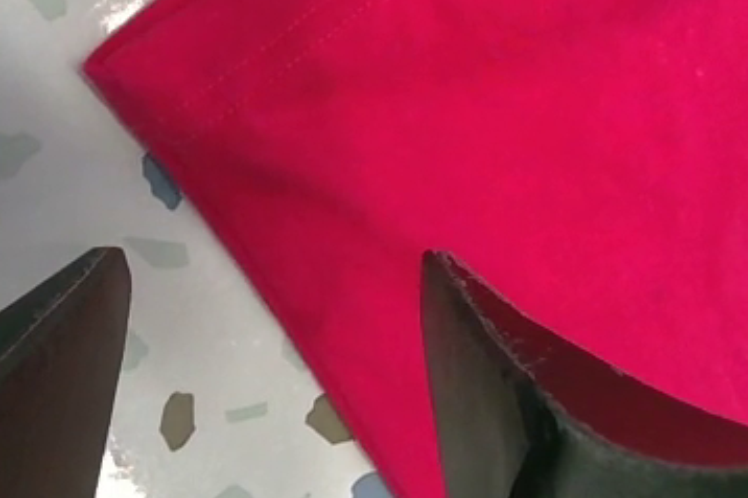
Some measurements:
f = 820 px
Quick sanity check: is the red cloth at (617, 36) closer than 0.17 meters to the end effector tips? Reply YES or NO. YES
